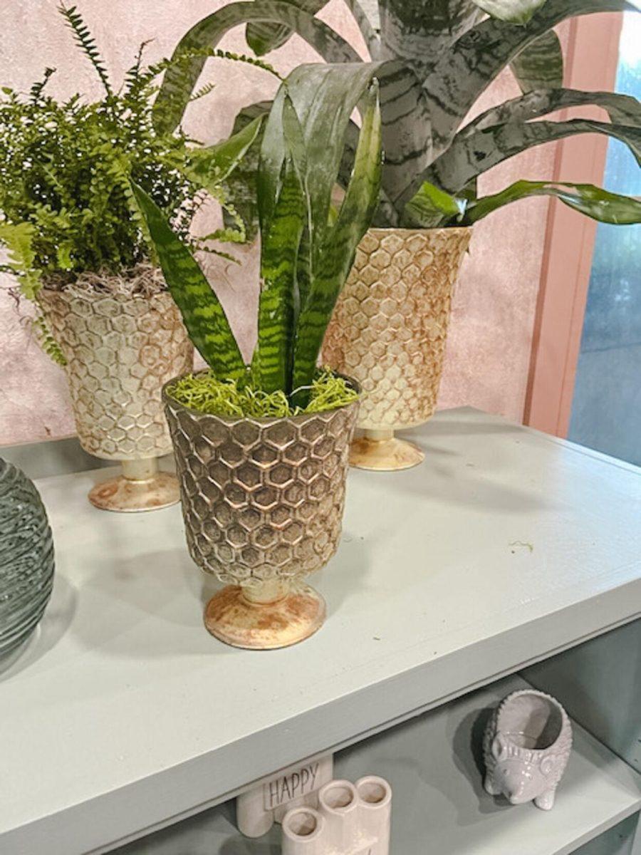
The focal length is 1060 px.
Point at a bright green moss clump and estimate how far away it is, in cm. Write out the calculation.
Location: (256, 398)
Edge pixels: (169, 393), (357, 397)
Span in the image = √((357 - 169)² + (397 - 393)²) = 188 px
Physical span ≈ 14.6 cm
Distance from the camera = focal length × physical span / span in the image = 1060 × 14.6 / 188 = 82.3 cm
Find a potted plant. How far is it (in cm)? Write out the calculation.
Location: (280, 394)
Edge pixels: (242, 646), (315, 65)
Span in the image = √((315 - 242)² + (646 - 65)²) = 586 px
Physical span ≈ 44.9 cm
Distance from the camera = focal length × physical span / span in the image = 1060 × 44.9 / 586 = 81.2 cm
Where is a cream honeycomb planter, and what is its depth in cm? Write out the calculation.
Location: (263, 514)
Edge pixels: (258, 420), (268, 648)
Span in the image = √((268 - 258)² + (648 - 420)²) = 228 px
Physical span ≈ 17.6 cm
Distance from the camera = focal length × physical span / span in the image = 1060 × 17.6 / 228 = 81.8 cm
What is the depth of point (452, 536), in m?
1.067
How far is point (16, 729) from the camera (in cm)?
79.4
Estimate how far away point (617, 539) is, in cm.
106.5
